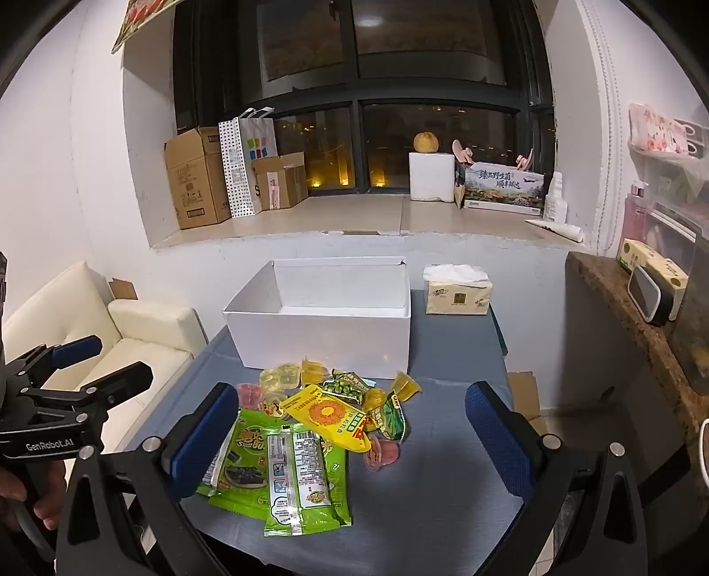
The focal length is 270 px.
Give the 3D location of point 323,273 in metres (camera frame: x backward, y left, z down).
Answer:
(-0.557, 0.053, -0.067)

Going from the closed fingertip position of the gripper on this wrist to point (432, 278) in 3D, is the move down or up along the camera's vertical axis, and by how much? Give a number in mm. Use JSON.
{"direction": "up", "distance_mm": 91}

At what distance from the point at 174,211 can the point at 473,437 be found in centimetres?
121.9

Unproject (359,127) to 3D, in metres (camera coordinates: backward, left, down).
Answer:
(-0.946, -0.042, -0.732)

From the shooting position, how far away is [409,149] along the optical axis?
0.979 m

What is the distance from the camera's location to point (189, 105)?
85.8 cm

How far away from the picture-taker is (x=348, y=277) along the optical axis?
1.814 ft

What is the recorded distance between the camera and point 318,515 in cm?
22.0

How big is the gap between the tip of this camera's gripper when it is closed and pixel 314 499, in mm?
199

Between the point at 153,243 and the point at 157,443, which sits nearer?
the point at 157,443

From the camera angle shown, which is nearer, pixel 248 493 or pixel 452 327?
pixel 248 493

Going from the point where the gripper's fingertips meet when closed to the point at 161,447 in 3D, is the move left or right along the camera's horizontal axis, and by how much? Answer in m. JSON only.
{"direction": "left", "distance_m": 0.059}

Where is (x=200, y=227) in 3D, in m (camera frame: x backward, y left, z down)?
(-0.929, 0.589, -0.311)

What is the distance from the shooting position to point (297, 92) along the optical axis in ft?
2.922

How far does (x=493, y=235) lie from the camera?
1.917 feet

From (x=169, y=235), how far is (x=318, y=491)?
3.563ft

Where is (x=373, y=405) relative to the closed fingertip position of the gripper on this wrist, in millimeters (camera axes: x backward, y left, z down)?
(-216, -31, 95)

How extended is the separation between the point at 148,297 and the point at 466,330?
3.983ft

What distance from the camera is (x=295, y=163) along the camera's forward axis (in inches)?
41.25

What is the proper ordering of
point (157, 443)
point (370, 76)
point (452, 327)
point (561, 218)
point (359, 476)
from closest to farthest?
1. point (157, 443)
2. point (359, 476)
3. point (452, 327)
4. point (561, 218)
5. point (370, 76)

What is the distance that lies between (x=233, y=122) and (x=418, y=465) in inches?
43.11

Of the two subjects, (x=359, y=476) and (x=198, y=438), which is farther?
(x=359, y=476)

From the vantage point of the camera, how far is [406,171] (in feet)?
3.395

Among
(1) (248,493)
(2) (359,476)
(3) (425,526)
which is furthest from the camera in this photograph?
(2) (359,476)

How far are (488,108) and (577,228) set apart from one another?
647 mm

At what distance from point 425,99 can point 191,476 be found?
3.952ft

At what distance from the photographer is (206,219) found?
914 millimetres
